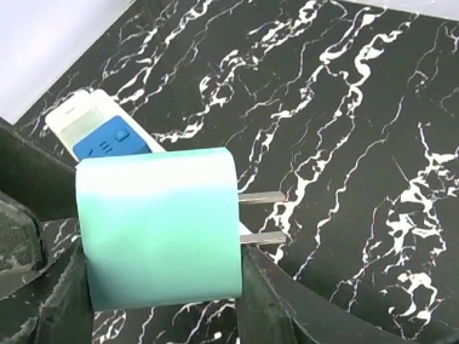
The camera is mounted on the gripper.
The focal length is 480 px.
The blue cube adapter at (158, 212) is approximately 4.0cm in width.
